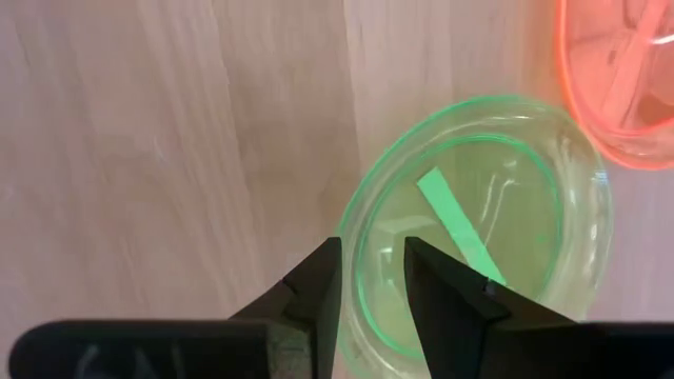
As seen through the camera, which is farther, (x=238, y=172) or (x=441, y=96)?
(x=441, y=96)

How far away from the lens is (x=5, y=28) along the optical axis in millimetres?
99

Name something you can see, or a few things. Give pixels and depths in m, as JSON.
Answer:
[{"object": "small lime green plate", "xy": [495, 242], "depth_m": 0.183}]

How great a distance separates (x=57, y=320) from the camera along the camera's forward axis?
12.5cm

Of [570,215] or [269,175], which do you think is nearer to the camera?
[269,175]

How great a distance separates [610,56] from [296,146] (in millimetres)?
173

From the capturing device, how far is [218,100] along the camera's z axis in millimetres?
122

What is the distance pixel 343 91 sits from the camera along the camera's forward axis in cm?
13.6

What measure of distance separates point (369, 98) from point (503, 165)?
0.268ft

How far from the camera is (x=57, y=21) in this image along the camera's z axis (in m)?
0.10

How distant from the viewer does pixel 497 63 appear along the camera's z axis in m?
0.16

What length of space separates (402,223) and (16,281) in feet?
0.49

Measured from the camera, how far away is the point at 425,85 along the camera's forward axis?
0.481ft

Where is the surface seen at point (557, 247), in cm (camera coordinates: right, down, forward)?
(13.1, 3.3, 20.1)

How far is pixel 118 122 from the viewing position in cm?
11.3

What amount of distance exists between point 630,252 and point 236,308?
25.6 cm

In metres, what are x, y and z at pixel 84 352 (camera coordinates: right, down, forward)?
(-0.026, 0.017, 0.035)

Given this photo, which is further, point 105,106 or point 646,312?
point 646,312
